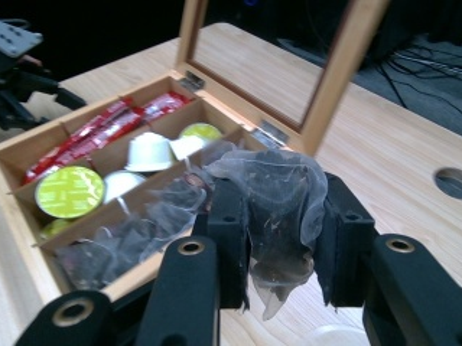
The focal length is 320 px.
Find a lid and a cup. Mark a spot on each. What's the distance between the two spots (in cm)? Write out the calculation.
Lid: at (280, 85), depth ≈ 33.9 cm
Cup: at (150, 157), depth ≈ 30.5 cm
Difference across the image ≈ 15.2 cm
Depth difference = 33.9 - 30.5 = 3.4 cm
Total distance = sqrt(difference across the image^2 + depth difference^2) = sqrt(15.2^2 + 3.4^2) = 15.6 cm
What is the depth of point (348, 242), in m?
0.073
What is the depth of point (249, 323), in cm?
26.5
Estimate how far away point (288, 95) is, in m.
0.322
